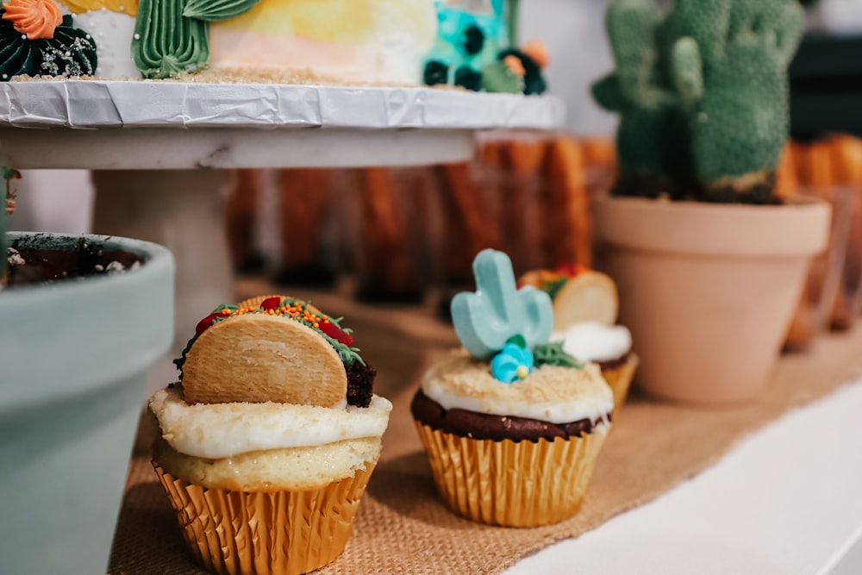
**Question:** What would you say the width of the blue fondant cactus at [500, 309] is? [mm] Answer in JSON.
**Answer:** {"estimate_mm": 34}

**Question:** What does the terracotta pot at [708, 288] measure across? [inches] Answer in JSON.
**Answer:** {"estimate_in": 4.4}

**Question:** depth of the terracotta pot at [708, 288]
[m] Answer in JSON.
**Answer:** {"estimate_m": 0.524}

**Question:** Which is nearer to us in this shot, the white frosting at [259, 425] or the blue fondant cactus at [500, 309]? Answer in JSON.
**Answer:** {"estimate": "white frosting"}

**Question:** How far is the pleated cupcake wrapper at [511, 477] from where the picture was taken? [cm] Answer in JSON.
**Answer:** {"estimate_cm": 40.2}

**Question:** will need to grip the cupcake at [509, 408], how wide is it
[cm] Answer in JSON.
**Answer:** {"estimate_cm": 6.9}

